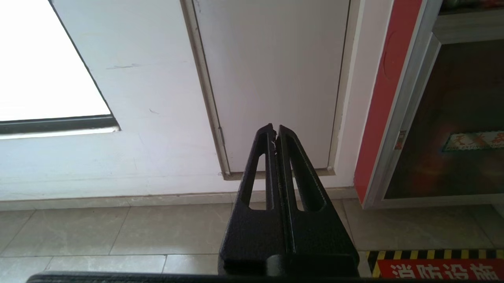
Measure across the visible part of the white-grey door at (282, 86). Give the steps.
True size ≈ 48.2 cm
Endpoints: (211, 86), (338, 86)
Size in pixels = 338 − 211 = 127 px
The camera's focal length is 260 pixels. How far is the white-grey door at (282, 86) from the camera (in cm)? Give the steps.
Distance = focal length × true size ÷ size in pixels = 260 × 48.2 ÷ 127 = 98.7 cm
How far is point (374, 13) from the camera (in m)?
0.78
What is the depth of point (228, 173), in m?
1.29
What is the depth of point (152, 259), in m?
1.17
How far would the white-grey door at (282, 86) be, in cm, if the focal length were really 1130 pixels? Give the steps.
Distance = focal length × true size ÷ size in pixels = 1130 × 48.2 ÷ 127 = 428.9 cm
